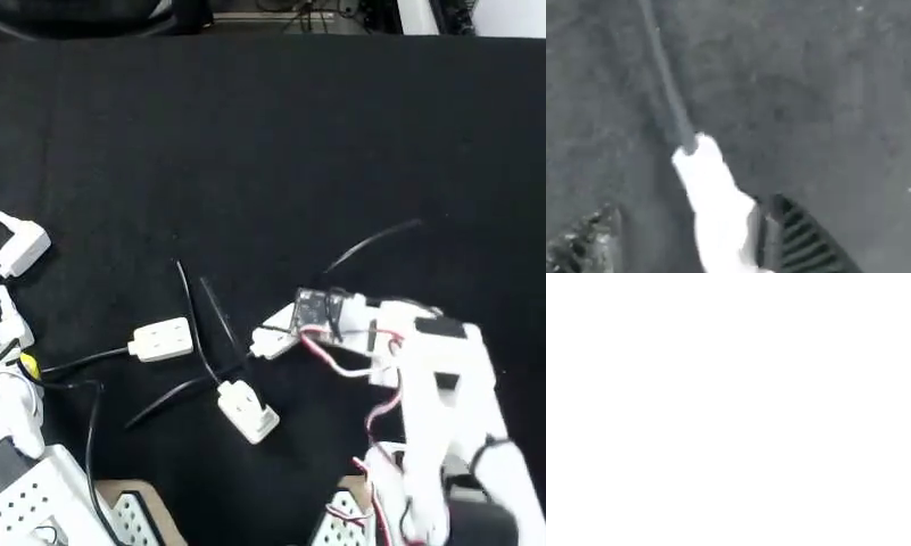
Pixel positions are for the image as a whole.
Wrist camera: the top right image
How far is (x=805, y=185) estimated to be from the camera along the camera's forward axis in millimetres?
132

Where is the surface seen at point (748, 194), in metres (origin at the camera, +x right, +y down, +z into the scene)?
(0.005, 0.015, 0.129)

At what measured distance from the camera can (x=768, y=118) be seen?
12.3 centimetres

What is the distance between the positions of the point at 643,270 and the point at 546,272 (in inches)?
1.40

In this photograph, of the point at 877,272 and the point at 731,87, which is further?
the point at 877,272

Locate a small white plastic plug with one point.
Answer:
(723, 232)

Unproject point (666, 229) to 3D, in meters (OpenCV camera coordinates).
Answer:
(-0.016, 0.024, 0.127)

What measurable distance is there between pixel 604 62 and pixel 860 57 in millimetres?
59

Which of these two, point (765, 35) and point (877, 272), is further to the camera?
point (877, 272)

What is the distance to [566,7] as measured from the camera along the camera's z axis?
100mm

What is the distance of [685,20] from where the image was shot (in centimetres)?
10.8

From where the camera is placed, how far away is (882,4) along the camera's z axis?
0.120 metres

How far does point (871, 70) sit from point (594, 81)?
0.065m

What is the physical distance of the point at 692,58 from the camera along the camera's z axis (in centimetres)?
11.2

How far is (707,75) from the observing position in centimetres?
11.4

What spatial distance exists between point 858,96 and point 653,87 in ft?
0.166

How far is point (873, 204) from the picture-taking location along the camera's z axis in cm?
14.0
